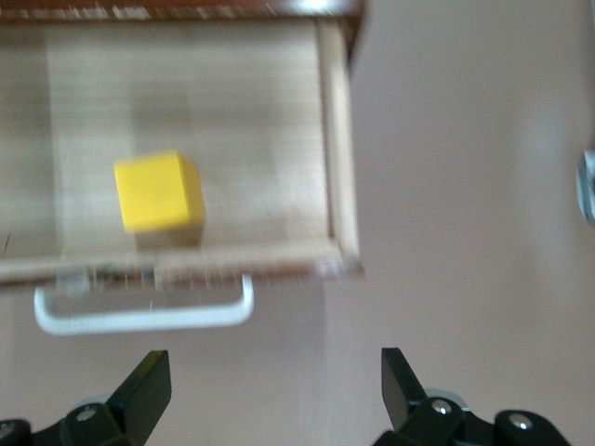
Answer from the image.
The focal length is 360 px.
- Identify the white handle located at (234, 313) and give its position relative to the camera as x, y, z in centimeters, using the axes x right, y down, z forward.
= (-4.9, 6.8, 27.3)
